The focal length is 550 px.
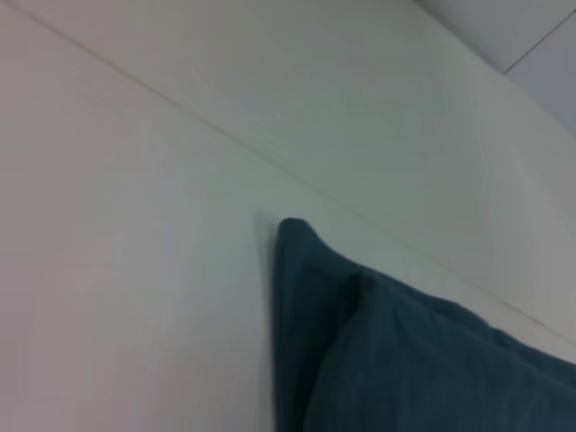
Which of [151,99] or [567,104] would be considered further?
[567,104]

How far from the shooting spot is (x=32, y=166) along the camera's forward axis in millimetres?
211

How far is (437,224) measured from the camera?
406 mm

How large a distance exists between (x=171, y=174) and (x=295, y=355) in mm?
101

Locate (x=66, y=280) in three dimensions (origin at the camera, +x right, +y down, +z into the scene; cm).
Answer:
(-7.4, 2.1, 19.0)

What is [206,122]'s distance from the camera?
30.0 centimetres

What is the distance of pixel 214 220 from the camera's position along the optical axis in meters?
0.257

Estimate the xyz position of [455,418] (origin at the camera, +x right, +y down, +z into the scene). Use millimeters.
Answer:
(85, 97, 270)

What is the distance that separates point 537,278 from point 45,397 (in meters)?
0.412

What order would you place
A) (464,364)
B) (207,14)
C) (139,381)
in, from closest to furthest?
(139,381) < (464,364) < (207,14)

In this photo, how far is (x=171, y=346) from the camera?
0.659 feet

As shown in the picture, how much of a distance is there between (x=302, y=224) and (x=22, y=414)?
0.555ft

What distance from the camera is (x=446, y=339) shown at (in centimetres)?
30.4

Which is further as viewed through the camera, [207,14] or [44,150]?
[207,14]

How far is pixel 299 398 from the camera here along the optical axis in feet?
0.735

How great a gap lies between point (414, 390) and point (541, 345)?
17.6cm

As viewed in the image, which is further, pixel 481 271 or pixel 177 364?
pixel 481 271

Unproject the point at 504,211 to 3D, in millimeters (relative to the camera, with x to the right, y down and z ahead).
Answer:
(205, -7, 509)

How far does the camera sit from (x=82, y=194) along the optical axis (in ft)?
0.712

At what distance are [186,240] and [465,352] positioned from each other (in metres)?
0.172

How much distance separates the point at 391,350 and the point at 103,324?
5.57 inches

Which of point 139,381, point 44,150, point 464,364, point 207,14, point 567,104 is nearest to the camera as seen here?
point 139,381

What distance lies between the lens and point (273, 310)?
24.5 cm
